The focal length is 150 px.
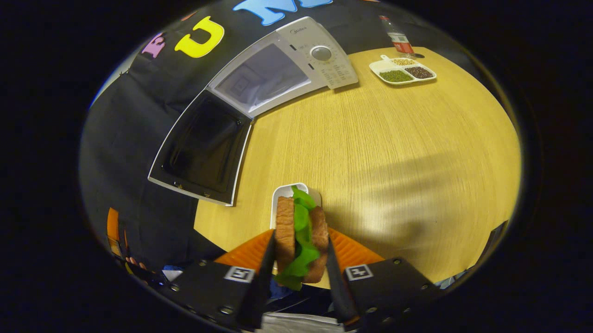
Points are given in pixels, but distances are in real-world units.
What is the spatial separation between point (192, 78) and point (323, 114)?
82.1 cm

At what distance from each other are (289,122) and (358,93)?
207mm

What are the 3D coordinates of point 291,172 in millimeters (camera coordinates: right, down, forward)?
(-14, 7, 310)

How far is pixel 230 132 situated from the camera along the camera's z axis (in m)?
0.410

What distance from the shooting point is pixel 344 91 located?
12.71 inches

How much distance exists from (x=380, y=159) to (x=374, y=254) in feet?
0.587

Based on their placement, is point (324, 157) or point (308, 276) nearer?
point (308, 276)

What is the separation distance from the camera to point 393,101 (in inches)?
9.18

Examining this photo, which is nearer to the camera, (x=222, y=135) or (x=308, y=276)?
(x=308, y=276)

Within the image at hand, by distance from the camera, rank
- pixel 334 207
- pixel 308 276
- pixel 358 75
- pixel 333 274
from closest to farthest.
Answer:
pixel 333 274 < pixel 308 276 < pixel 334 207 < pixel 358 75

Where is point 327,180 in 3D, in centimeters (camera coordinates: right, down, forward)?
(5.2, 2.2, 25.7)

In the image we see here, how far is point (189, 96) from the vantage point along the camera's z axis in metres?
0.631

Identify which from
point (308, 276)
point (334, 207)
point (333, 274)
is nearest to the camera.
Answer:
point (333, 274)

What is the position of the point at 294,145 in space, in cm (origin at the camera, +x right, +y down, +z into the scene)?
(-0.7, -6.3, 33.7)

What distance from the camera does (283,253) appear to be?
0.337 feet

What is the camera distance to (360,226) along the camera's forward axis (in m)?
0.194

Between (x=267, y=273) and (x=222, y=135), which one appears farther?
(x=222, y=135)

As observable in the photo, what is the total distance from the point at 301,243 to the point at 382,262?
65mm

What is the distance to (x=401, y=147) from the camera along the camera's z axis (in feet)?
0.654

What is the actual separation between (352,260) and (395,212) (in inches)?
5.47

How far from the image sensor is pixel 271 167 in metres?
0.353

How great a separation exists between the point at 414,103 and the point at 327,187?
0.269 meters

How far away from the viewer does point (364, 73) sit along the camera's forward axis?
30.9 centimetres
